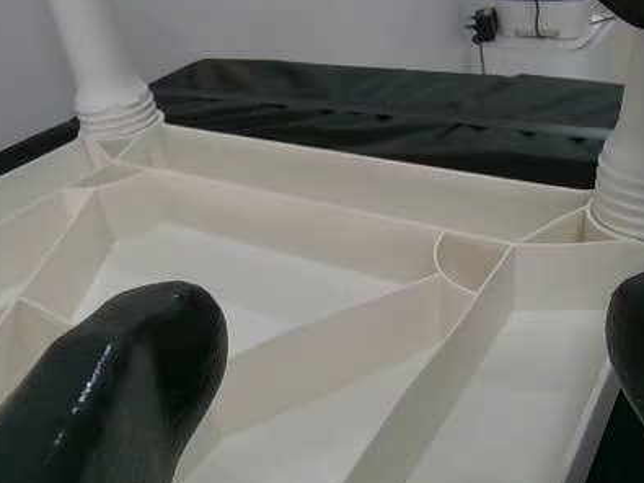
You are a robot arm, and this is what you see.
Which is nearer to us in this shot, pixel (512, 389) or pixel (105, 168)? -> Pixel (512, 389)
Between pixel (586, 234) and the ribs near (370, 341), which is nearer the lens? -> The ribs near (370, 341)
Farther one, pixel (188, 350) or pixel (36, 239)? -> Pixel (36, 239)
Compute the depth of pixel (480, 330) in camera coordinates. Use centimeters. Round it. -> 23 centimeters
